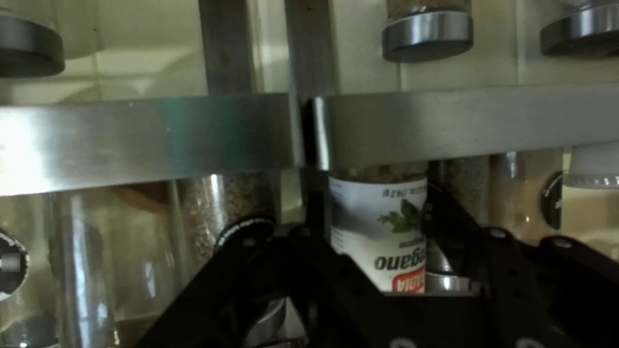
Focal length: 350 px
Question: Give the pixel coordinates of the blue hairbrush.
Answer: I don't see a blue hairbrush.

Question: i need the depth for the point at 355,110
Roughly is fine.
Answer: 0.12 meters

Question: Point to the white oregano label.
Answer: 387,246

